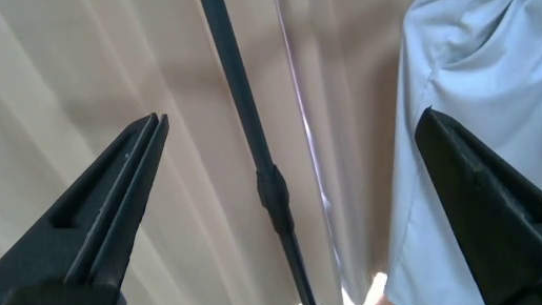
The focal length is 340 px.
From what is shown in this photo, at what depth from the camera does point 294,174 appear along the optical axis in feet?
2.06

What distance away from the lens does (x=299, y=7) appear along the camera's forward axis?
464mm

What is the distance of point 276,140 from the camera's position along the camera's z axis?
1.917 feet

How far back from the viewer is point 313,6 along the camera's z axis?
0.47 m

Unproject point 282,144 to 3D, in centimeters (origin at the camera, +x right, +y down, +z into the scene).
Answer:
(1.9, -1.4, 58.7)

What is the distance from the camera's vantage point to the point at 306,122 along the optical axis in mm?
568

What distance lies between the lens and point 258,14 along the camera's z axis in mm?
461

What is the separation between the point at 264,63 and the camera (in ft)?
1.66

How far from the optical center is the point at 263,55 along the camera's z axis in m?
0.50

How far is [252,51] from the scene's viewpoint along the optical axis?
49.0 cm
